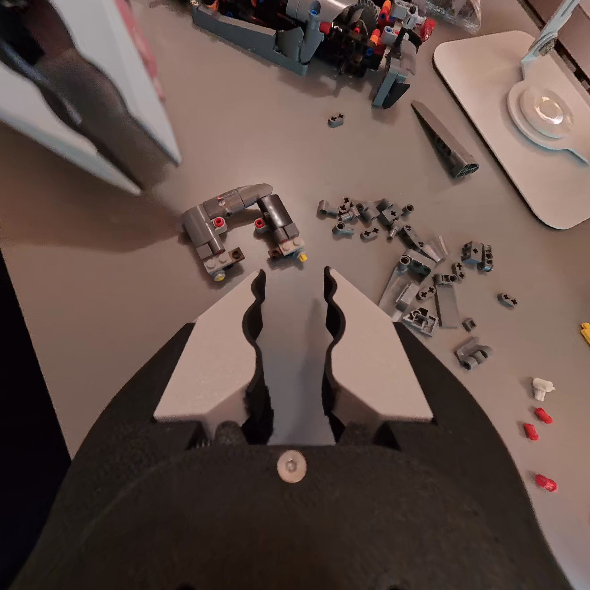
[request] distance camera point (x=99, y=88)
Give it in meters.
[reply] The depth is 0.179 meters.
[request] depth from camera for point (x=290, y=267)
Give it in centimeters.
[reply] I'd say 17.4 centimeters.
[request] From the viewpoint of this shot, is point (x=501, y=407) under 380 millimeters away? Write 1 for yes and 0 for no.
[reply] 1
